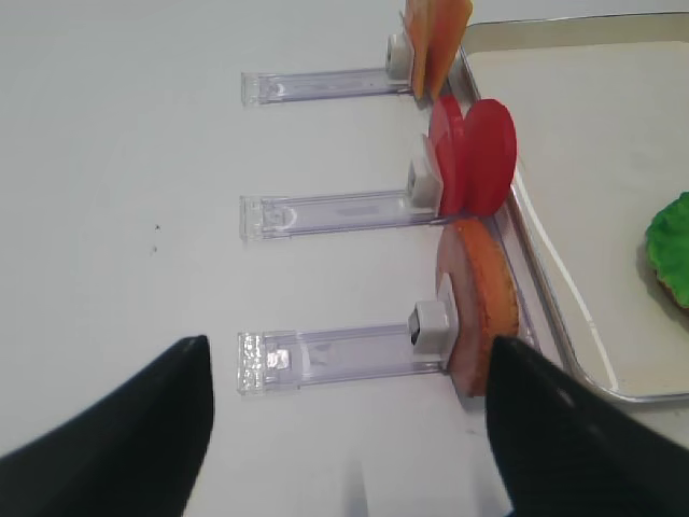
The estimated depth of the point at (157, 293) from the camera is 0.359 m.
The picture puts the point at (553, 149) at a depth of 0.432 m.
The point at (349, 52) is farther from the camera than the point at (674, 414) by 0.201 m.
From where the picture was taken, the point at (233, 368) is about 0.327 m away.
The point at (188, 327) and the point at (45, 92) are 0.289 m apart.
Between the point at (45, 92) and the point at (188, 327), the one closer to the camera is the point at (188, 327).
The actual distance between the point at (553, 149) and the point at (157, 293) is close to 0.325 m.
